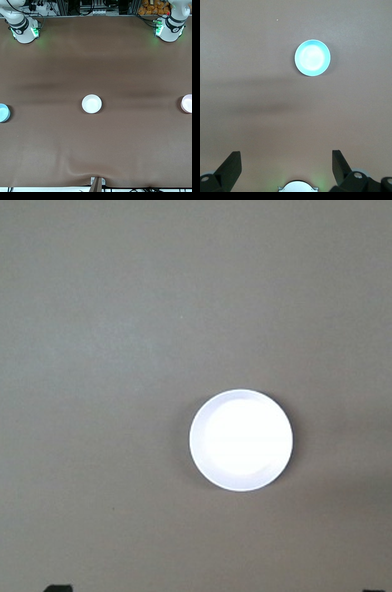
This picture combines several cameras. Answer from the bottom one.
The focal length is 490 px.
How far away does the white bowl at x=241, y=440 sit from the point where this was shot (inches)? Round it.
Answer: It's roughly 24 inches from the lens.
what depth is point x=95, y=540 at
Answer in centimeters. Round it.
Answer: Point x=95, y=540 sits about 63 centimeters away.
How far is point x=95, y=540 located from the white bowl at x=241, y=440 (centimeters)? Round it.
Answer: Somewhere around 23 centimeters.
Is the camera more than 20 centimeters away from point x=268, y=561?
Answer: yes
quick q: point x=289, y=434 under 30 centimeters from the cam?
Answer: no
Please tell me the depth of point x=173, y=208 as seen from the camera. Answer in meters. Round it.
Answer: That's 0.61 meters.
